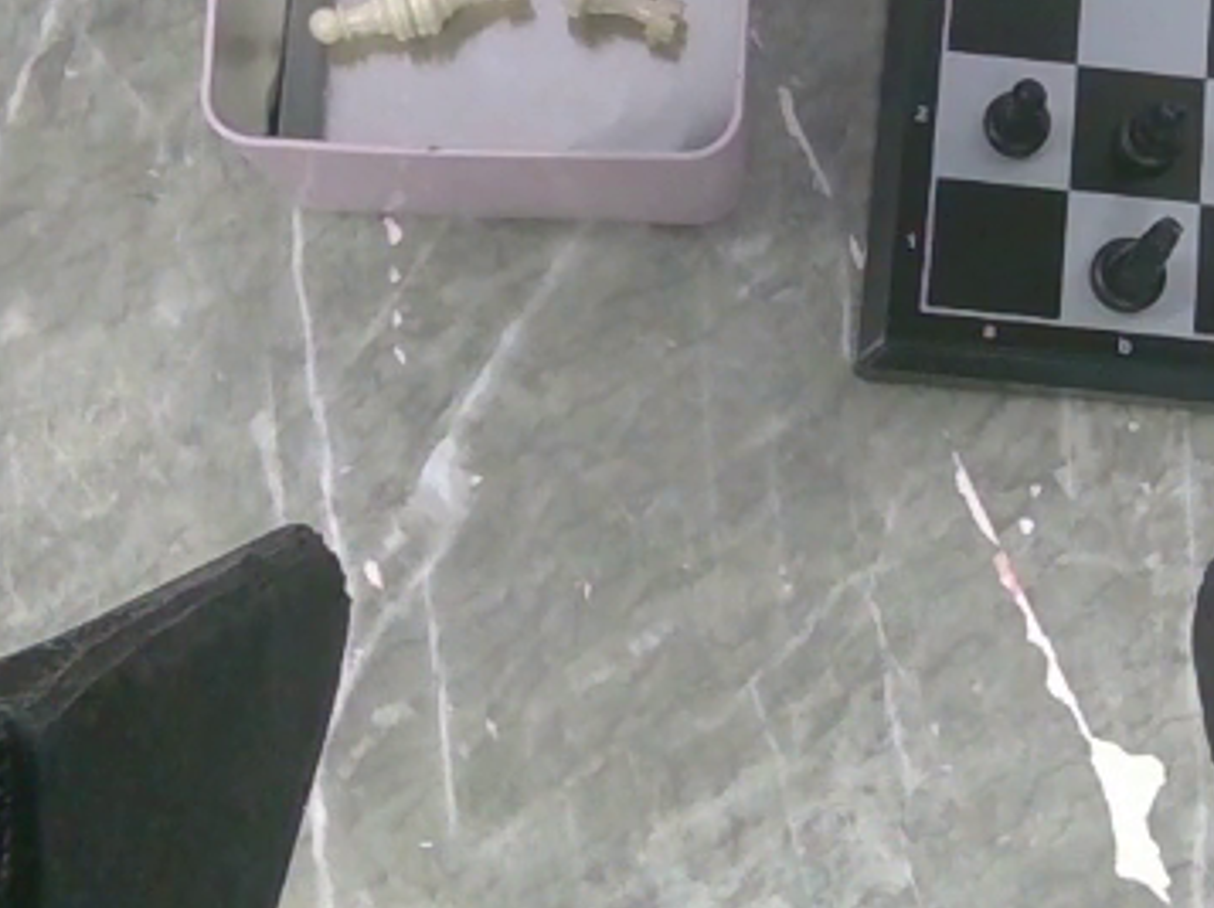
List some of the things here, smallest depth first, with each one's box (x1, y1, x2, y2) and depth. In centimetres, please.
1. black chess piece: [1092, 218, 1183, 313], 33.6 cm
2. black chess piece: [983, 78, 1051, 160], 34.5 cm
3. black chess piece: [1115, 102, 1190, 177], 34.6 cm

